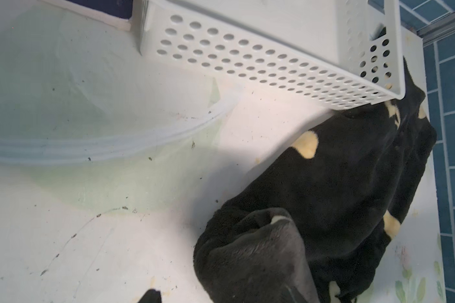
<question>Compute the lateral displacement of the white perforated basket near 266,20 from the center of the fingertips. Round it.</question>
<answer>Right by 6 centimetres</answer>
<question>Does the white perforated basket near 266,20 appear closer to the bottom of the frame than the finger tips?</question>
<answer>No</answer>
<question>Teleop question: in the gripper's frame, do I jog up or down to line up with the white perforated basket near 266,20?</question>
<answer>Up</answer>
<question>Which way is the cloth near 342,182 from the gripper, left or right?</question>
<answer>Right</answer>
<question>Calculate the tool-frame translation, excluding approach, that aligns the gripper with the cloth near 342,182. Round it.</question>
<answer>Right by 16 centimetres, down by 7 centimetres</answer>
